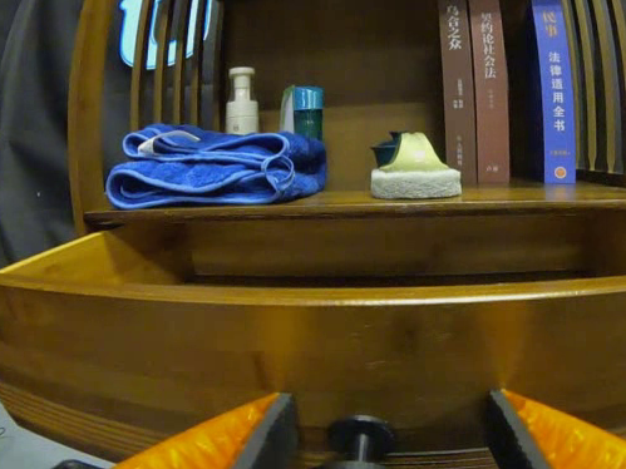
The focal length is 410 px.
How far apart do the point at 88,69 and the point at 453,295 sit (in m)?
0.392

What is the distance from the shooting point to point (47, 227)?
3.685 feet

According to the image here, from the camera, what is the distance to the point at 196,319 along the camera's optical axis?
0.152 m

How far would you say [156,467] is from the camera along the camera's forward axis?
0.298 feet

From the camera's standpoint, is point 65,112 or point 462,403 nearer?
point 462,403

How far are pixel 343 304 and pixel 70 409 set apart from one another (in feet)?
0.612

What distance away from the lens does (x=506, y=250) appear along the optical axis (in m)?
0.400

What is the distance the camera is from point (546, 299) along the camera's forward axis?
0.405ft

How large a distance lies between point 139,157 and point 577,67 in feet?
1.688

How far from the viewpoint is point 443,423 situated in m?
0.143

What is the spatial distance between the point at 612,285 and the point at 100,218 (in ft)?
1.238

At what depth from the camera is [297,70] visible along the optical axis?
0.613 m

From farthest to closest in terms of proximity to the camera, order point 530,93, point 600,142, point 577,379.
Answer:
1. point 530,93
2. point 600,142
3. point 577,379

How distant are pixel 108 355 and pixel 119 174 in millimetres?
213

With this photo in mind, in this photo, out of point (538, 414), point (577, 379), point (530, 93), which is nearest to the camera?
point (538, 414)

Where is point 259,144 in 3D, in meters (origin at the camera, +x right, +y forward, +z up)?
(-0.049, 0.353, 0.089)

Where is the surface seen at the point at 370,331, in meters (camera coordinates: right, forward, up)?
(0.019, 0.139, -0.039)

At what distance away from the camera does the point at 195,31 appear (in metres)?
0.528

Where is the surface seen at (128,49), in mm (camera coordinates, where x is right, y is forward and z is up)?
(-534, 939, 566)

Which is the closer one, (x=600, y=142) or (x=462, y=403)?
(x=462, y=403)

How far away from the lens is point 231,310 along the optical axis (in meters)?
0.148

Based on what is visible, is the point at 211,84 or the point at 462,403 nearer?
the point at 462,403

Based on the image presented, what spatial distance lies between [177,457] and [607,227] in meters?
0.407
